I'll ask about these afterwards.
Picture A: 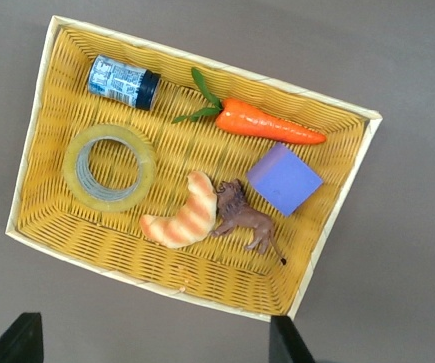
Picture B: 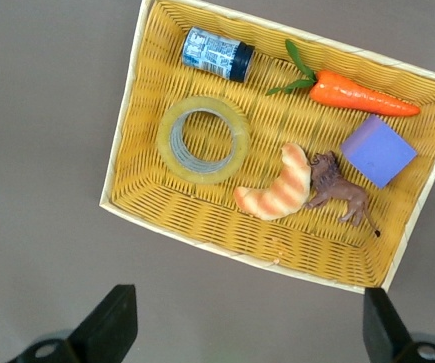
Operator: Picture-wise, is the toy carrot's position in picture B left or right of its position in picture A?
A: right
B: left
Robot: A
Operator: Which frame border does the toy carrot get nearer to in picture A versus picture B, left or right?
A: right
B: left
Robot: B
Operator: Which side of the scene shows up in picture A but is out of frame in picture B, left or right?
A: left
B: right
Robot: B
